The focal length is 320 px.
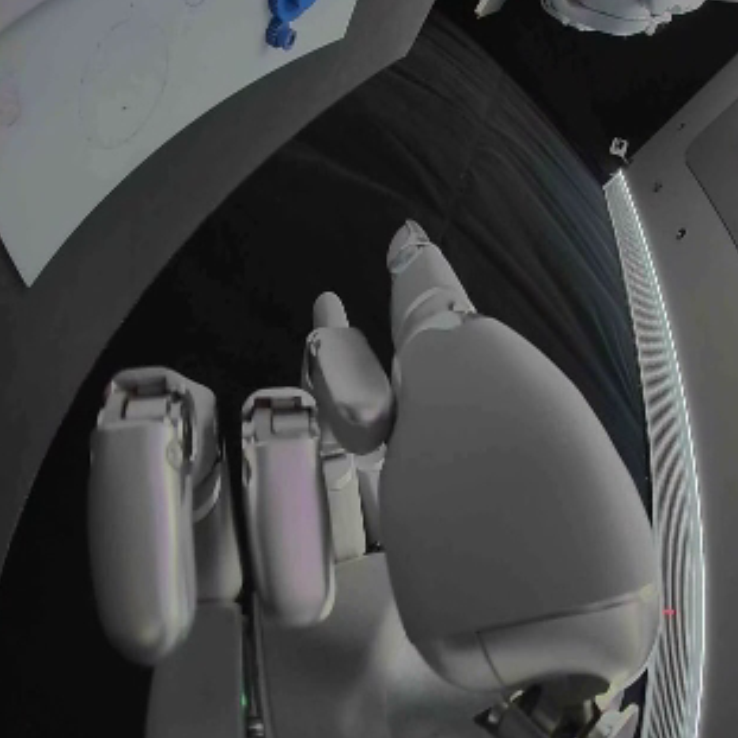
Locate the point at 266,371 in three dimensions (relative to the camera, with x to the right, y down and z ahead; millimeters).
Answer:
(-163, 3, 500)

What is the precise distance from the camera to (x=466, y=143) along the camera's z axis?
1.07m

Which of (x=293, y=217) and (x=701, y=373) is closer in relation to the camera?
(x=293, y=217)

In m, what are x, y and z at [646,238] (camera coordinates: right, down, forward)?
(1.887, -0.732, 1.589)

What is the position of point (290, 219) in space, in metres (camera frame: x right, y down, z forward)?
(-0.157, -0.232, 0.596)

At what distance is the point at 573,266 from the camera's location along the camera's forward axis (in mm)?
1228

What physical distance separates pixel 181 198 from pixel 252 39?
12.6 centimetres

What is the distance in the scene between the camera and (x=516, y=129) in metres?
1.45

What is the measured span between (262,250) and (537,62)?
269.6cm

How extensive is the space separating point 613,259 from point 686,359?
82.1 centimetres

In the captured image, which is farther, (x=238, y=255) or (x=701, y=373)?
(x=701, y=373)

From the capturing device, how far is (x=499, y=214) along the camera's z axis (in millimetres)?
1009

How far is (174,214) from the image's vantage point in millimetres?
256

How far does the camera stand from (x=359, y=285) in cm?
63.0

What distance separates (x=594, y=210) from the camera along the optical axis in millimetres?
1772

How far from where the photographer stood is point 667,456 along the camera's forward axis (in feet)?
3.27

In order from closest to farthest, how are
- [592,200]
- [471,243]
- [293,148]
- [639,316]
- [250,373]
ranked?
[250,373], [293,148], [471,243], [639,316], [592,200]

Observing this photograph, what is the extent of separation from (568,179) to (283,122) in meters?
2.04

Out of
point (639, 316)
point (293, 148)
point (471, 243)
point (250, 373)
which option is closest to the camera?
point (250, 373)

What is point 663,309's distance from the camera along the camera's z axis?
1291 mm

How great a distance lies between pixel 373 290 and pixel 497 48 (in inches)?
96.97

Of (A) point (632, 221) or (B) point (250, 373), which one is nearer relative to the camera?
(B) point (250, 373)

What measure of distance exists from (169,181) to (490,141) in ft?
4.49
